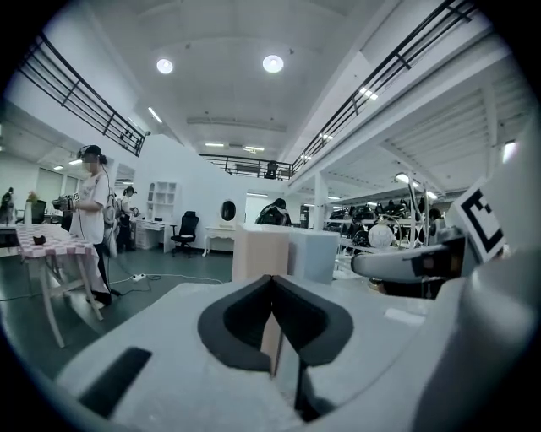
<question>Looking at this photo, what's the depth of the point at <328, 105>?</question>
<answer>Roughly 3369 mm.</answer>
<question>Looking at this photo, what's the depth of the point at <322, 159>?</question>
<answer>Roughly 2842 mm.</answer>
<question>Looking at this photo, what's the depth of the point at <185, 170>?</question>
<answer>Roughly 3271 mm.</answer>
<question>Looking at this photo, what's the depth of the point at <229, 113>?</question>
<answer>Roughly 5081 mm.</answer>
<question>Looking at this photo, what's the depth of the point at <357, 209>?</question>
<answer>Roughly 1876 mm.</answer>
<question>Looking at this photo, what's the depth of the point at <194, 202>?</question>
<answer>Roughly 3297 mm.</answer>
